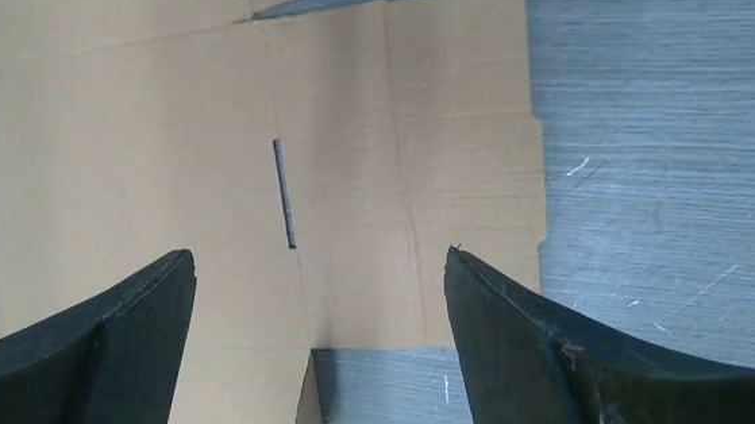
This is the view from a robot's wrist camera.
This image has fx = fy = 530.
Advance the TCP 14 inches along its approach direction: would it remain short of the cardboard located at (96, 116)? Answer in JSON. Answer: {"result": false}
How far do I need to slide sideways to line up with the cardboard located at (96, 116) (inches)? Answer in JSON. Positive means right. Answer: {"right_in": -5.0}
